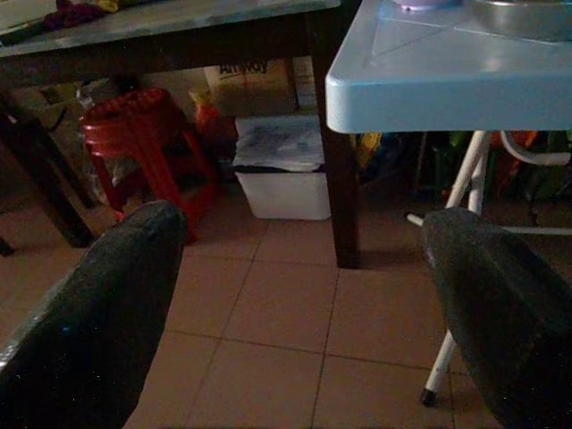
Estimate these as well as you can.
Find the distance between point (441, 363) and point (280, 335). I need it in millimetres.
Approx. 383 mm
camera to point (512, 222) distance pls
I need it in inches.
Approx. 41.3 in
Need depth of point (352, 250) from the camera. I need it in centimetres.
Approx. 100.1 cm
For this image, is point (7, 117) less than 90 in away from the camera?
Yes
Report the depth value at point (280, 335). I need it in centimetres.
Approx. 92.1 cm
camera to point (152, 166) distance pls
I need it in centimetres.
Approx. 108.9 cm
